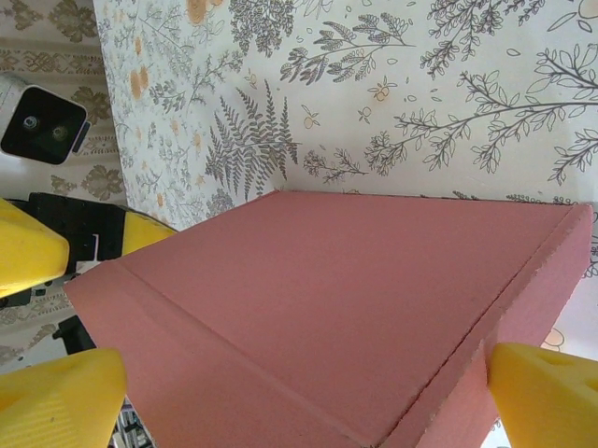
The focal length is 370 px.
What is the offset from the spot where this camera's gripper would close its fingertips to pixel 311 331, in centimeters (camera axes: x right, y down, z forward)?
(0.2, -0.4, 1.2)

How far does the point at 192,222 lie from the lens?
44.8 cm

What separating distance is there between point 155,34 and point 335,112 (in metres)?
0.306

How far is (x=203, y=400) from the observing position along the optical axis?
0.296ft

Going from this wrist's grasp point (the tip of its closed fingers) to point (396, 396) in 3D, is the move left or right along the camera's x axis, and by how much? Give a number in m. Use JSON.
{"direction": "right", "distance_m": 0.020}

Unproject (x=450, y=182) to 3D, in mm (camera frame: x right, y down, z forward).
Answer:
(75, -21, 183)

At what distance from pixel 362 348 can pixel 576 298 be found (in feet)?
0.374

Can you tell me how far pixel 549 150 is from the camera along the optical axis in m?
0.147

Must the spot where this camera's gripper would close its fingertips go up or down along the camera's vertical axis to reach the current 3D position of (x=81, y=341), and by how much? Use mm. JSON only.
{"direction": "down", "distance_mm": 96}

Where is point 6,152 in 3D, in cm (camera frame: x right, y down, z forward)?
(-16.4, -4.0, 20.0)

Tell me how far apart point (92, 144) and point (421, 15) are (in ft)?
2.203

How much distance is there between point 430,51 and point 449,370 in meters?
0.154

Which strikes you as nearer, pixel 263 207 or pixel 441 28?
pixel 441 28

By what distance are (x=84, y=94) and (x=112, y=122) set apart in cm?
6.4

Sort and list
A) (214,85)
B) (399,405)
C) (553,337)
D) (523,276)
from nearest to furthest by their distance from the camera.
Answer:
(399,405) < (523,276) < (553,337) < (214,85)

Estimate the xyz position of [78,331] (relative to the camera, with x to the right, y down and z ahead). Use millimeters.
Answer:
(-253, 123, 410)

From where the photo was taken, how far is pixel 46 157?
220 millimetres

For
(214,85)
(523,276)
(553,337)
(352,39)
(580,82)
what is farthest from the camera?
(214,85)

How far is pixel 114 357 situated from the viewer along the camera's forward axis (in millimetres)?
90

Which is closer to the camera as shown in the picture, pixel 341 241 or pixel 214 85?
pixel 341 241

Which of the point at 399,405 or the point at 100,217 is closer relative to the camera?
the point at 399,405

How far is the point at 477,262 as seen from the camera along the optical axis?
12.2 cm

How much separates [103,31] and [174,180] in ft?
1.008

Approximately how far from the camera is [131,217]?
25.9 cm

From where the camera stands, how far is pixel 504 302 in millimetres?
100

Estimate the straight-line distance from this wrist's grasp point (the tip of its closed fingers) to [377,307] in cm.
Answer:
3.0

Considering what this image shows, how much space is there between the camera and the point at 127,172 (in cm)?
61.9
